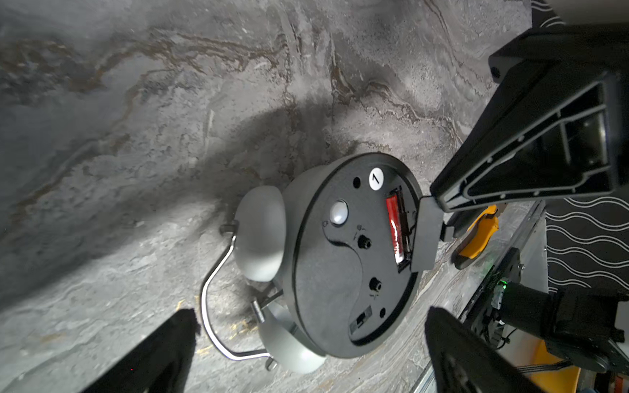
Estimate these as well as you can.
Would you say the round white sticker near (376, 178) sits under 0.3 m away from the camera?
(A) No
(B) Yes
(B) Yes
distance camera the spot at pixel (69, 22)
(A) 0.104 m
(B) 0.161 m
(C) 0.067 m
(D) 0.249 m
(A) 0.104 m
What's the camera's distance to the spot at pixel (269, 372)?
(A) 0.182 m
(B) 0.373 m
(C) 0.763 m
(A) 0.182 m
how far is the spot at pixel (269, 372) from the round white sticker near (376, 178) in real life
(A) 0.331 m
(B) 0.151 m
(B) 0.151 m
